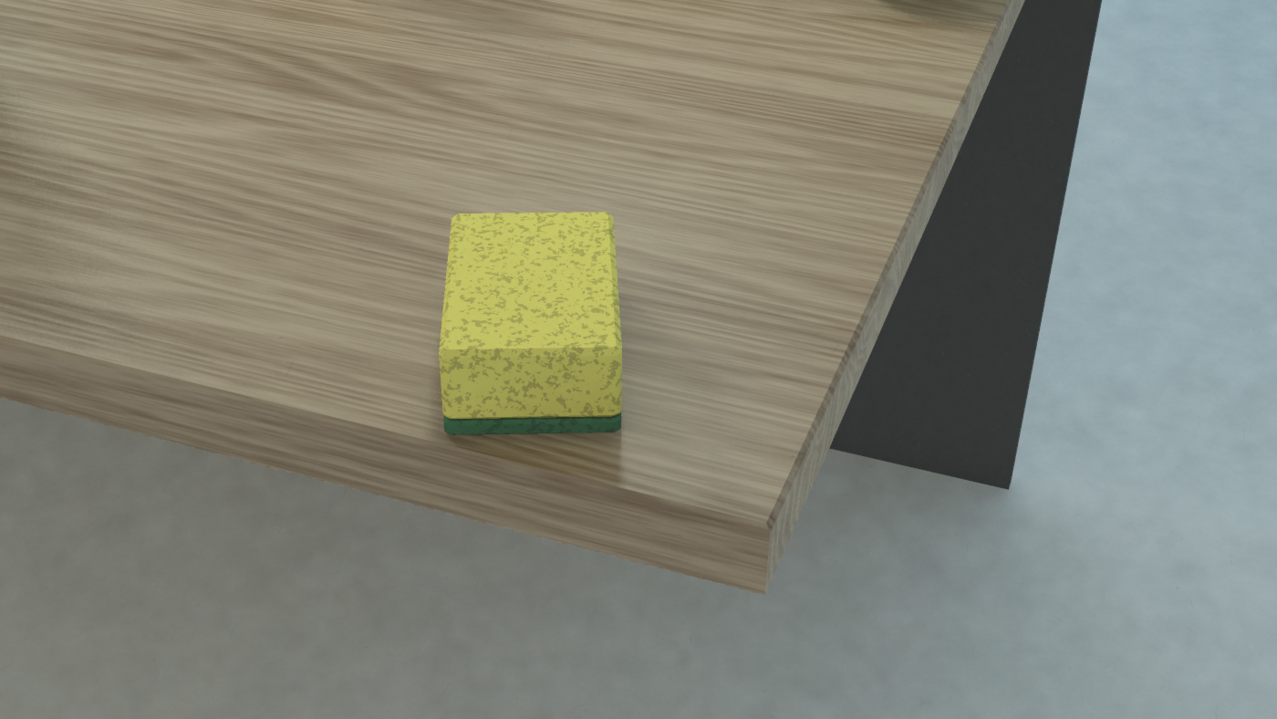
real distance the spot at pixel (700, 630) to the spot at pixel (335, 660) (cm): 36.8
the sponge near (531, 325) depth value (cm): 53.6
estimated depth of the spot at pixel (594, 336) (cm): 53.1
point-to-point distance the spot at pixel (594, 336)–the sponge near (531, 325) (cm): 2.2
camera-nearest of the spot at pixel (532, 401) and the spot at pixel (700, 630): spot at pixel (532, 401)
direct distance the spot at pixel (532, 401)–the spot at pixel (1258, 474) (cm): 154.4
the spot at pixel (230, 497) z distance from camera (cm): 181.9
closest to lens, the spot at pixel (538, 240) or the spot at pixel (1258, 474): spot at pixel (538, 240)
